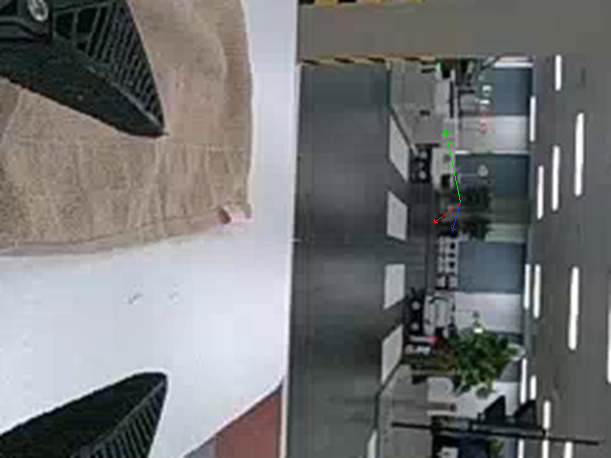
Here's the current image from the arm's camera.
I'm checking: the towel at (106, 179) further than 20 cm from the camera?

Yes

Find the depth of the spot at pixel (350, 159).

475.2 cm

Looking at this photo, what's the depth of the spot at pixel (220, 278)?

52.4 cm

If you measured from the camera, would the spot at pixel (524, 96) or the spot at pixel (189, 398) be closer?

The spot at pixel (189, 398)

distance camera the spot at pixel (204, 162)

46.3 cm

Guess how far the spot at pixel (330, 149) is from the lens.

413.1 cm

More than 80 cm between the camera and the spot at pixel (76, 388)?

No

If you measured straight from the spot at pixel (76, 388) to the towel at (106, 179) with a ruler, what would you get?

12.8 cm

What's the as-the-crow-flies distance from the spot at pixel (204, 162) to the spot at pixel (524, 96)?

1038.0 cm

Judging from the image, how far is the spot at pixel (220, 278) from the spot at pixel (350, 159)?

430.4 cm

